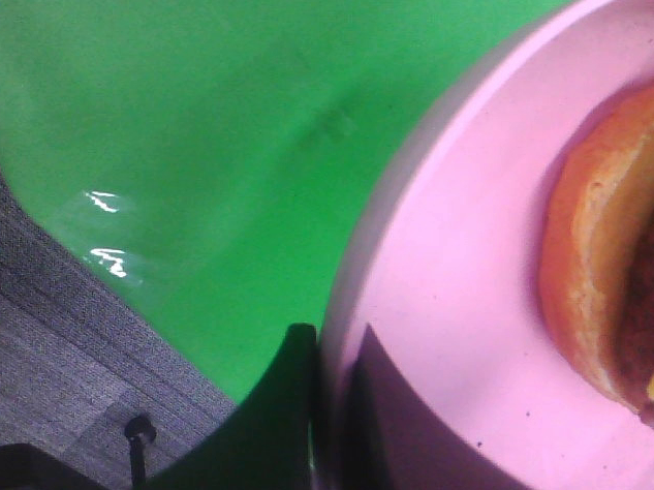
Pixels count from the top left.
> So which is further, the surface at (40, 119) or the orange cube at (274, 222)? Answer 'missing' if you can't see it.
missing
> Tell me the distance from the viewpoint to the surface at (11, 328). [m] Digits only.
0.946
